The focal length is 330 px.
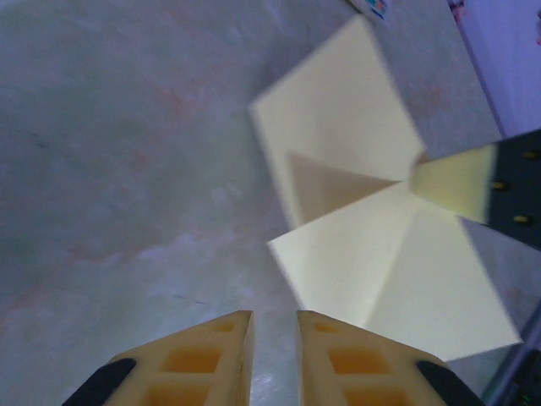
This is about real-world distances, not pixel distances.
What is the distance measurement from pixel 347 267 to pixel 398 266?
2.7 centimetres

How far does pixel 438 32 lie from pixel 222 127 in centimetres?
42.4

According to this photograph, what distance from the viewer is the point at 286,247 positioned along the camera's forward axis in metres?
0.196

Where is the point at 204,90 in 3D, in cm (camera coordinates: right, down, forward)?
(-4.8, -8.2, 24.2)

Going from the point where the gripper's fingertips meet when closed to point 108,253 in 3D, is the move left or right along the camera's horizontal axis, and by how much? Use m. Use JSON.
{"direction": "left", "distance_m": 0.091}

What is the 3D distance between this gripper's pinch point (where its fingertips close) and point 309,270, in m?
0.101

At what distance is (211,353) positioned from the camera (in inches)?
2.77

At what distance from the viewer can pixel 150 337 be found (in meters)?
0.185

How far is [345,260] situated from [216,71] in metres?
0.169

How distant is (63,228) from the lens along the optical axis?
0.174 m

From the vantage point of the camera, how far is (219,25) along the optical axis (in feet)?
0.865

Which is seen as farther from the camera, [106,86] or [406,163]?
[106,86]

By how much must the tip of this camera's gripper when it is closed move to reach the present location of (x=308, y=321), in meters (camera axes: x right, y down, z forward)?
(0.008, -0.001, -0.014)

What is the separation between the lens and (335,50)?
0.195 metres

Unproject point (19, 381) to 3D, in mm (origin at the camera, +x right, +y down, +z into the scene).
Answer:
(-115, 82, 151)

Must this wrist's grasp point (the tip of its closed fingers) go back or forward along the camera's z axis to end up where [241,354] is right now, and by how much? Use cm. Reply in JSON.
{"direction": "back", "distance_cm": 2.7}

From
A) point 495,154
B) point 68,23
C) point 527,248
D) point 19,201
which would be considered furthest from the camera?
point 527,248

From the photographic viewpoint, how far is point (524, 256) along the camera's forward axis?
47.4 centimetres

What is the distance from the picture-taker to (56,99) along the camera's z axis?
0.186 m

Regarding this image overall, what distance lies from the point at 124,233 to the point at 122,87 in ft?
0.305

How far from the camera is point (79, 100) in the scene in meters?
0.193

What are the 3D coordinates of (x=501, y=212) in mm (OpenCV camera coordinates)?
(101, 4, 143)

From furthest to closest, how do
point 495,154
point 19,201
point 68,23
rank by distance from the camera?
point 68,23 → point 19,201 → point 495,154

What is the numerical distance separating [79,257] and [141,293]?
0.126ft

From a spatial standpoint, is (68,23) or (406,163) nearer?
(406,163)

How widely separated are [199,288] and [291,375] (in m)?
0.090

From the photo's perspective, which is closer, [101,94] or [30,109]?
[30,109]
